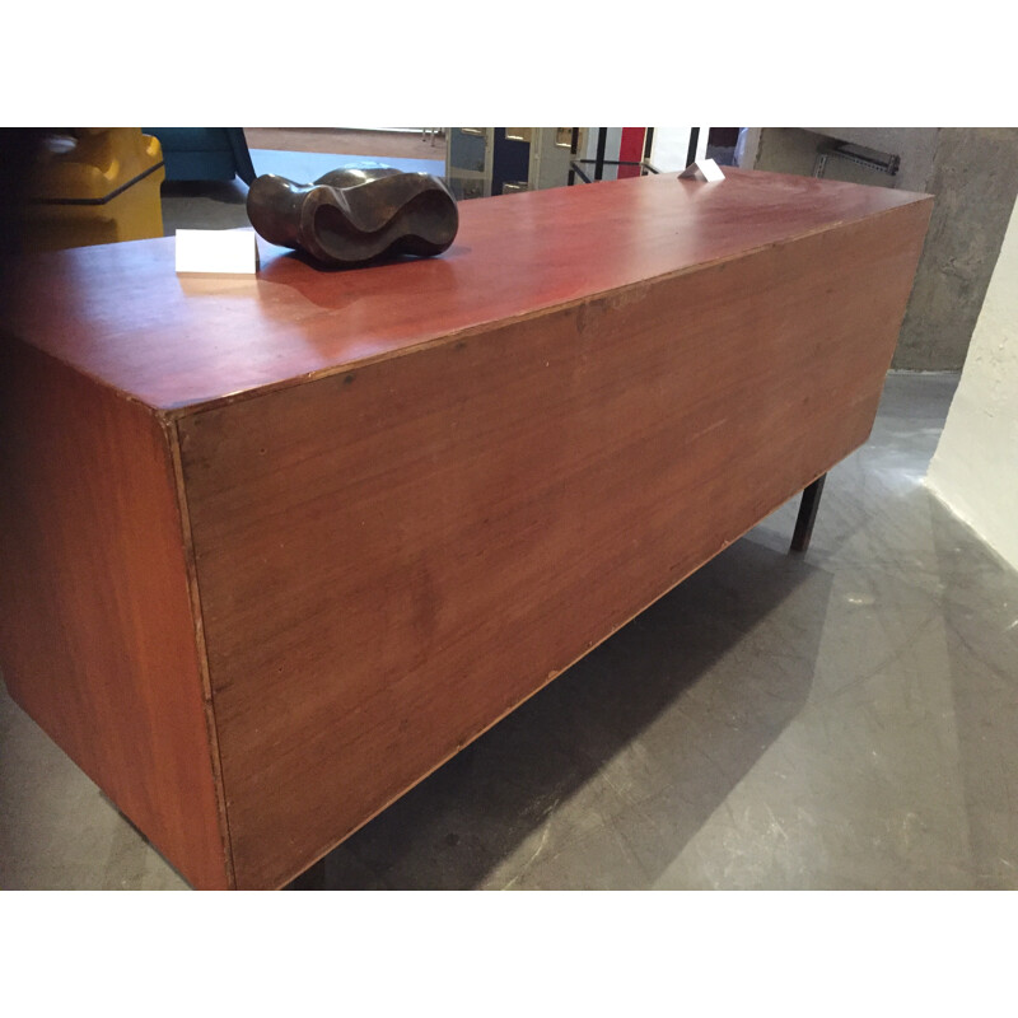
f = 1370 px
Question: Compute the depth of the wavy sculpture at pixel x=356, y=214 in camera coordinates.
Answer: about 1.85m

Question: How much distance lies between the wavy sculpture at pixel x=356, y=214 and the thin black metal leg at pixel x=807, y=514, point to point?
Answer: about 1.61m

Question: does the white paper card at pixel x=216, y=253 sit closer to the lens than the thin black metal leg at pixel x=807, y=514 does
True or false?
Answer: true

Question: Give the depth of the point at x=719, y=334 relative to the camera.
Answer: about 2.14m

Question: Which has the larger depth value, the point at x=336, y=500 or the point at x=605, y=809?
Answer: the point at x=605, y=809

